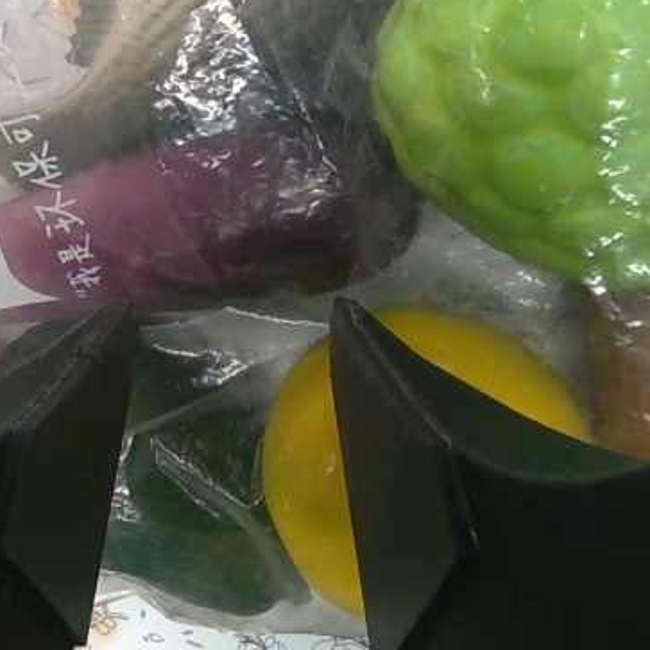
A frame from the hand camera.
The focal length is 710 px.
Measured from the fingertips, the yellow fruit near (305, 493) is 4.1 centimetres away.
The lateral move that lines the hand up with the yellow-green fake fruit near (591, 81) is 5.4 centimetres to the right.
The yellow-green fake fruit near (591, 81) lies at roughly 10.4 centimetres from the camera.
